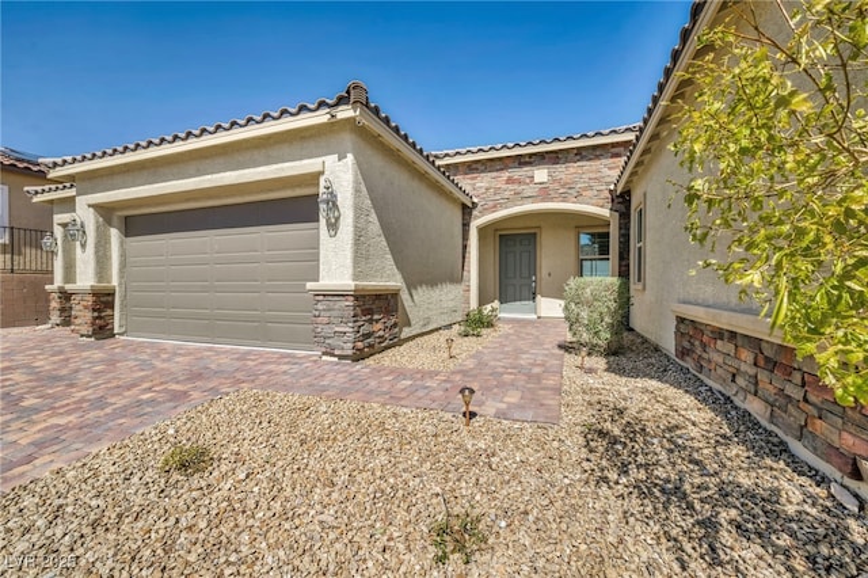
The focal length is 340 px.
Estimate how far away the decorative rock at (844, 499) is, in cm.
204.3
